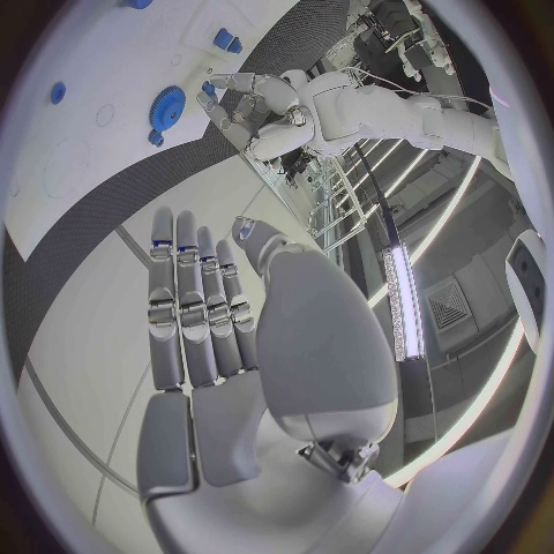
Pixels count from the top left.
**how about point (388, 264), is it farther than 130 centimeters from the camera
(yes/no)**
No

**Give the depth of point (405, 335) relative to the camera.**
Around 43.7 centimeters

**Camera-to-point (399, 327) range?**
Around 45.8 centimeters

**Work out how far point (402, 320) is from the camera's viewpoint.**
Around 46.0 centimeters

